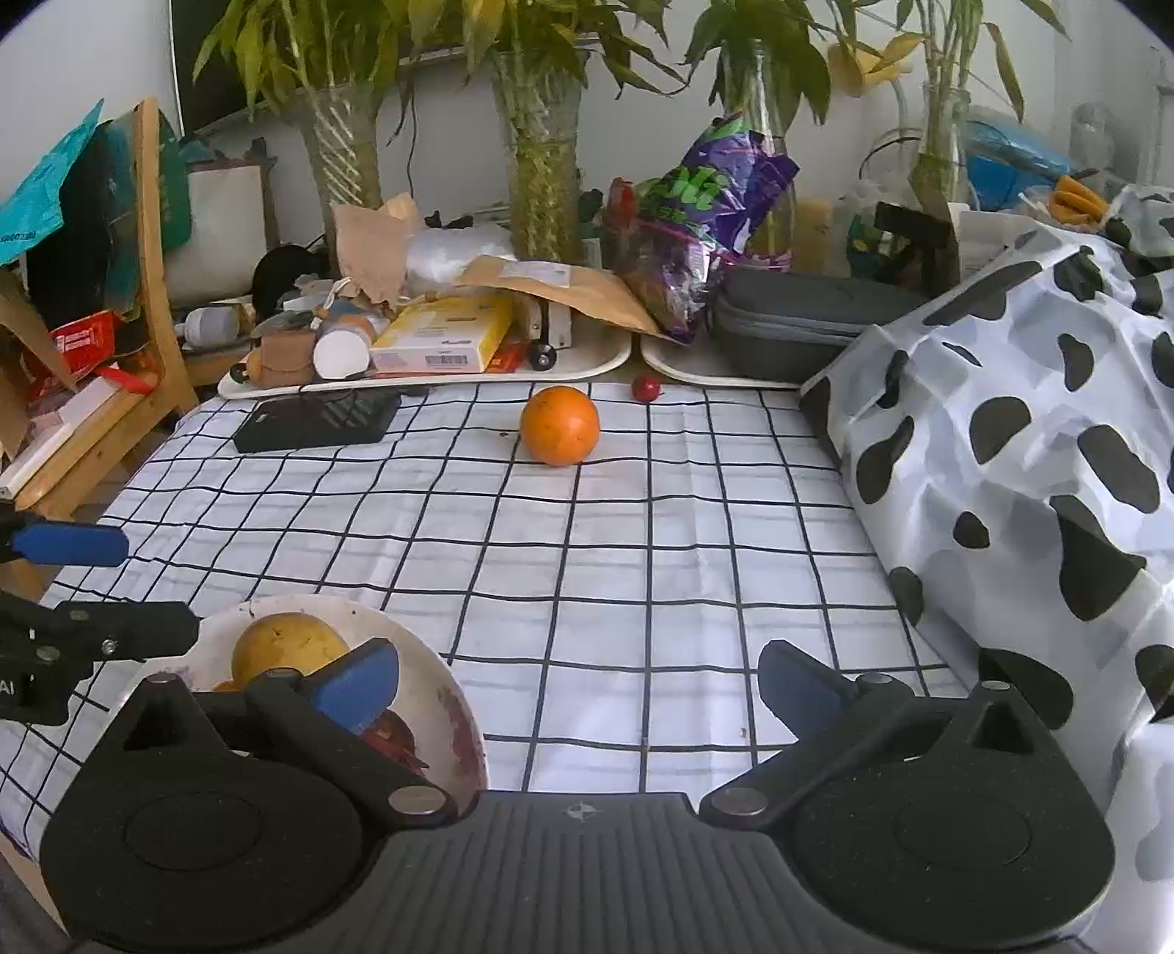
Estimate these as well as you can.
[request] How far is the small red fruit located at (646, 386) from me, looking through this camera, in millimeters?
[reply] ~417 millimeters
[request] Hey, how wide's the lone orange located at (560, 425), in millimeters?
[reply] ~52 millimeters
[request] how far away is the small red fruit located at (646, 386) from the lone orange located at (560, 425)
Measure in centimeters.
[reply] ~10.9 centimeters
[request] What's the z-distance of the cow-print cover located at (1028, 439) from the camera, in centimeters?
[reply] ~25.5 centimeters
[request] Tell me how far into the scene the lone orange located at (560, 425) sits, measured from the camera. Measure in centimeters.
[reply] ~33.9 centimeters
